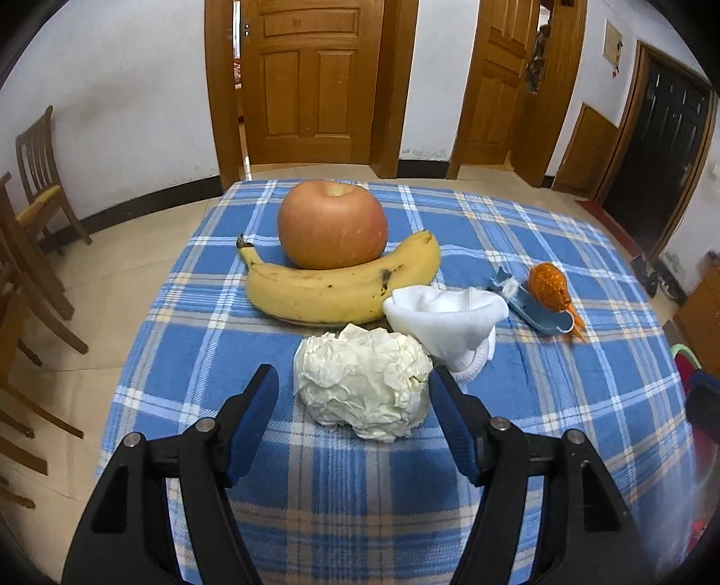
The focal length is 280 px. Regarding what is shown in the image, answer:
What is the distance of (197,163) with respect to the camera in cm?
113.1

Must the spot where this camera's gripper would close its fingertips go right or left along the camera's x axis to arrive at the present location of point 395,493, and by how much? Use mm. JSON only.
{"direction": "right", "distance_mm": 19}

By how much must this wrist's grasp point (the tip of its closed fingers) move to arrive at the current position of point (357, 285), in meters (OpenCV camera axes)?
(0.001, -0.041, 0.021)

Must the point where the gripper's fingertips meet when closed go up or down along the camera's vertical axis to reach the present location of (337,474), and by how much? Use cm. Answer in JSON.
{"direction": "down", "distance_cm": 5.2}

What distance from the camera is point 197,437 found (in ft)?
0.213

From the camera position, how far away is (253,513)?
0.097m

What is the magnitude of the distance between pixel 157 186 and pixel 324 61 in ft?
3.765

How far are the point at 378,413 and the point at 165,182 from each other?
1.612 m

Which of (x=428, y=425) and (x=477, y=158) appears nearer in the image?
(x=428, y=425)

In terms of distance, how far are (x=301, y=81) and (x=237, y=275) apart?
158.9cm

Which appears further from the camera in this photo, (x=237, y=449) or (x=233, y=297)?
(x=233, y=297)

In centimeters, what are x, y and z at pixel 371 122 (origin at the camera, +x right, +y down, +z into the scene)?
(8.9, -103.7, 140.1)

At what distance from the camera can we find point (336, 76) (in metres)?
1.179

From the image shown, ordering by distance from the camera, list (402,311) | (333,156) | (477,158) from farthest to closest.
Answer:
(477,158) → (333,156) → (402,311)

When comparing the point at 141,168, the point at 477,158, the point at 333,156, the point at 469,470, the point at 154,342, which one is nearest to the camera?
the point at 469,470

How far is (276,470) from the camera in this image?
0.114 meters

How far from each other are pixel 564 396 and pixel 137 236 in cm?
167.1

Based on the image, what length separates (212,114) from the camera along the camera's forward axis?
96.9cm

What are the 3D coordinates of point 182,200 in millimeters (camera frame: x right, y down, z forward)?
(-969, -541, 1240)

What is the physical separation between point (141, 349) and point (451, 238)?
26.9 cm

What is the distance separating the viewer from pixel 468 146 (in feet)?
5.648

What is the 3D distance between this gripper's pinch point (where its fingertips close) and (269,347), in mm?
61

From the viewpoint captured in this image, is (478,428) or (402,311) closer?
(478,428)

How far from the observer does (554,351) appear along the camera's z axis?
0.543 ft

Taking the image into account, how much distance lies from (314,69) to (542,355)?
168.4 cm

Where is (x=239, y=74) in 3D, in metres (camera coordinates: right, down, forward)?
(-0.694, -1.316, 1.117)

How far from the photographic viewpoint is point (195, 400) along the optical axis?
0.132 m
